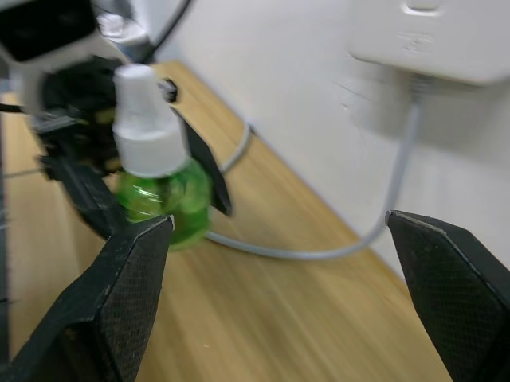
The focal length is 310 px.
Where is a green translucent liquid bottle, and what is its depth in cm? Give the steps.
Position in the image: (181, 194)
Endpoints: (127, 216), (210, 198)
Apparent size = sqrt((210 - 127)**2 + (216 - 198)**2) = 85 px
Actual size ~ 4.0 cm
Depth = focal length * actual size / apparent size = 310 * 4.0 / 85 = 14.6 cm
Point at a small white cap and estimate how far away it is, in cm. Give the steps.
Position in the image: (149, 133)
Endpoints: (113, 129), (174, 113)
Apparent size = sqrt((174 - 113)**2 + (129 - 113)**2) = 63 px
Actual size ~ 2.6 cm
Depth = focal length * actual size / apparent size = 310 * 2.6 / 63 = 12.8 cm
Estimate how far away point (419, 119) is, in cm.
21.2
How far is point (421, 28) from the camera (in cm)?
15.7
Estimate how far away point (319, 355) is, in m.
0.25
